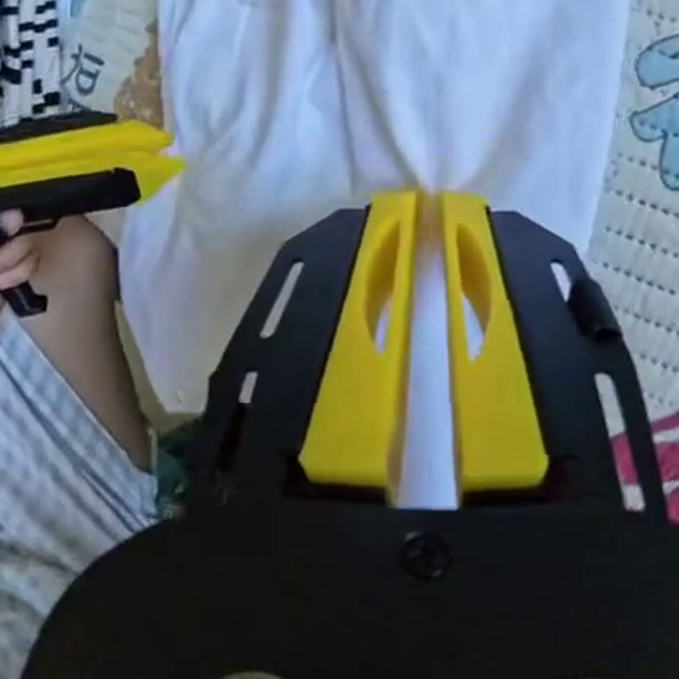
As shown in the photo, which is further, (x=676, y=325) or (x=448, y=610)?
(x=676, y=325)

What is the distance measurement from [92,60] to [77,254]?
18.4 cm

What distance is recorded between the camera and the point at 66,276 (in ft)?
1.348

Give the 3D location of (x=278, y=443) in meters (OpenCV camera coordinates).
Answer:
(-0.010, 0.016, 0.072)

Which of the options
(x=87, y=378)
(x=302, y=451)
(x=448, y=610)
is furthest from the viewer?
(x=87, y=378)

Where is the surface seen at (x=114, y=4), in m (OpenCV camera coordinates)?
(-0.206, -0.256, 0.289)

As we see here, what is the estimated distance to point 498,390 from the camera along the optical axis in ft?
0.234

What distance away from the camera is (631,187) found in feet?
0.431

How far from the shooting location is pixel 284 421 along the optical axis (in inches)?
2.93

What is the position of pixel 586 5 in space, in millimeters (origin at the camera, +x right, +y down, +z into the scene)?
(87, -117, 114)

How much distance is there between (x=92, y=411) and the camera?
412 mm

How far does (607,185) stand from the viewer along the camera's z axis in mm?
138

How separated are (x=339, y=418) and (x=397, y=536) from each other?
0.074 ft

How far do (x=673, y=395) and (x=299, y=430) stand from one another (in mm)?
152

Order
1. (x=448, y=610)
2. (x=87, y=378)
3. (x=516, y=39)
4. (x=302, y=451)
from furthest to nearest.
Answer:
(x=87, y=378)
(x=516, y=39)
(x=302, y=451)
(x=448, y=610)

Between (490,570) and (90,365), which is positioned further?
(90,365)

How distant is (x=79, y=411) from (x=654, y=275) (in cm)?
45.3

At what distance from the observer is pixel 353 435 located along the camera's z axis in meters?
0.071

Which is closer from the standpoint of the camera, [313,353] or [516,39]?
[313,353]

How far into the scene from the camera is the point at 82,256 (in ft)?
1.381

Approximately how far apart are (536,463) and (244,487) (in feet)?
0.140

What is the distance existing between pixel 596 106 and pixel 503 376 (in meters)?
0.121

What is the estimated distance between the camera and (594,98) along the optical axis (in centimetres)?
12.6
